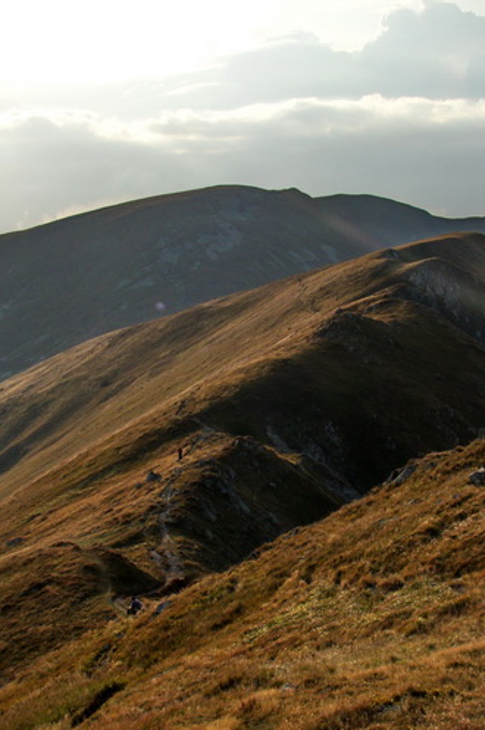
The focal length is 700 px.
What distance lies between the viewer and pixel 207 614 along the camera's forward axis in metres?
32.4

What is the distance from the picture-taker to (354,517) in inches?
1553

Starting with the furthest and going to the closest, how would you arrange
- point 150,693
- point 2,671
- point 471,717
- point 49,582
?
point 49,582
point 2,671
point 150,693
point 471,717

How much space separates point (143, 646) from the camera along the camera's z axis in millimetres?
31317

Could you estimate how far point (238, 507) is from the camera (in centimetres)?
6452

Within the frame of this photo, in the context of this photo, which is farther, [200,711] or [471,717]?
[200,711]

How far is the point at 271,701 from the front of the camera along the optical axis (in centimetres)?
1763

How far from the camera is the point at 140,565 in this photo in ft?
170

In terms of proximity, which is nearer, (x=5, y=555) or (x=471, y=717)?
(x=471, y=717)

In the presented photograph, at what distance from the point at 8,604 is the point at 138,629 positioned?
19.1 metres

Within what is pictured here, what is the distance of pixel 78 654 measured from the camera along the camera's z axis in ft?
117

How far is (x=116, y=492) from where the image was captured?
76088 millimetres

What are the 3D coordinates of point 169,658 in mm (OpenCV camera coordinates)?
(-3017, 12207, 28660)

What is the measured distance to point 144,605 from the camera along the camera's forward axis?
40.3 metres

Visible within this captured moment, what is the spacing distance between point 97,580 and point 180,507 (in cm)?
1383

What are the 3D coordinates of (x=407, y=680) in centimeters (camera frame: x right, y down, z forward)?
(400, 766, 1665)

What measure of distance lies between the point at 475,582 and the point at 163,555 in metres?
34.5

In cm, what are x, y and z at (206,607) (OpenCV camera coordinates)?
(-174, 1173, 3341)

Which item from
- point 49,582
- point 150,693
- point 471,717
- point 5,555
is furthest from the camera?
point 5,555

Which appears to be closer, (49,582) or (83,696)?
(83,696)

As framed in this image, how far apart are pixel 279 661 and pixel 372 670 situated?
16.0 feet

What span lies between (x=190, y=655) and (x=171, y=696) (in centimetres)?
573

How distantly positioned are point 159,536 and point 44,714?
31330 millimetres
